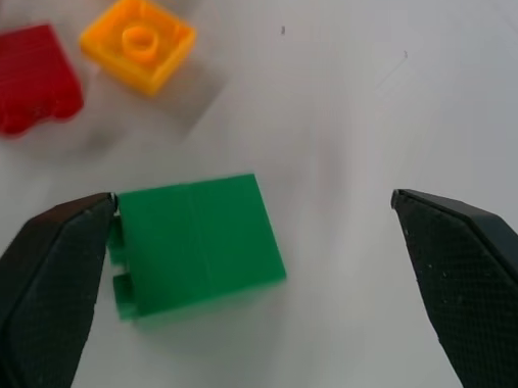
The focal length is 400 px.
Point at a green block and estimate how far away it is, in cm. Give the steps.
Position in the image: (193, 243)
Opposite edges: (111, 259), (270, 227)
Span in the image = √((270 - 111)² + (259 - 227)²) = 162 px
Actual span ≈ 4.5 cm
Distance from the camera = focal length · actual span / span in the image = 400 · 4.5 / 162 = 11.1 cm
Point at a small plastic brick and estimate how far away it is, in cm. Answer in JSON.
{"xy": [22, 83], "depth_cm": 12.9}
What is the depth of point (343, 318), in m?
0.131
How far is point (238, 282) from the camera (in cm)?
10.7
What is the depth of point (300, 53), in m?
0.182
